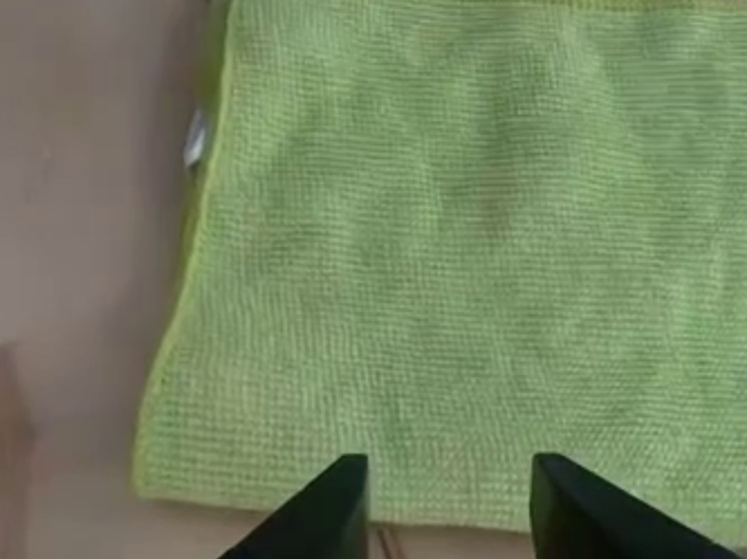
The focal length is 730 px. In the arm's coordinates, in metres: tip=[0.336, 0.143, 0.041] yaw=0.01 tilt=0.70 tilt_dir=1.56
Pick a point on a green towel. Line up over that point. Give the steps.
Green towel: pixel (658, 234)
Going straight down, the gripper lands at: (430, 522)
Error right in the image ≈ 0.059 m
Error up in the image ≈ 0.070 m
Image right, in the arm's axes = (cos(yaw), sin(yaw)) = (cos(0.01), sin(0.01)) = (1.000, 0.010)
Image up, in the arm's axes = (-sin(yaw), cos(yaw)) = (-0.010, 1.000)
Move = error right × image right + error up × image up = 0.059 × (1.000, 0.010) + 0.070 × (-0.010, 1.000) = (0.058, 0.071) m
Goal = tip + move = (0.336, 0.143) + (0.058, 0.071) = (0.394, 0.214) m
Distance to move = √(0.058² + 0.071²) = 0.092 m
Lined up to begin with (within 0.02 m)? 0.092 ≥ 0.02, so no
